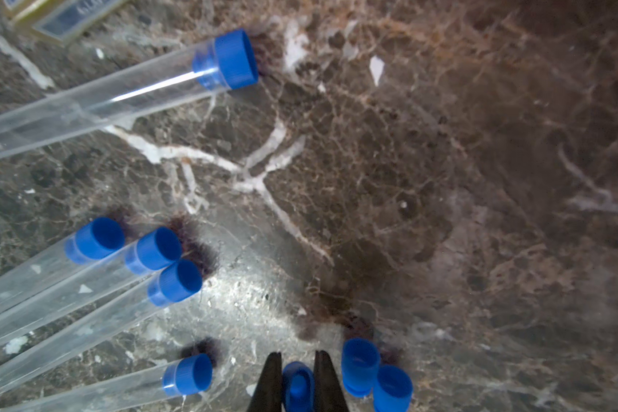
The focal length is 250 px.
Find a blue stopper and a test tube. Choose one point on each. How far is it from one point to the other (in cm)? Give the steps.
Blue stopper: at (393, 390), depth ≈ 10.2 cm
Test tube: at (174, 284), depth ≈ 10.1 cm
Offset in the image plane ≈ 10.0 cm
Depth offset = 10.2 - 10.1 = 0.1 cm
Distance = √(offset in the image plane² + depth offset²) = √(10.0² + 0.1²) = 10.0 cm
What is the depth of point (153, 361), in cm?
13.1
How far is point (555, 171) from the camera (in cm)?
8.8
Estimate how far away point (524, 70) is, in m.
0.083
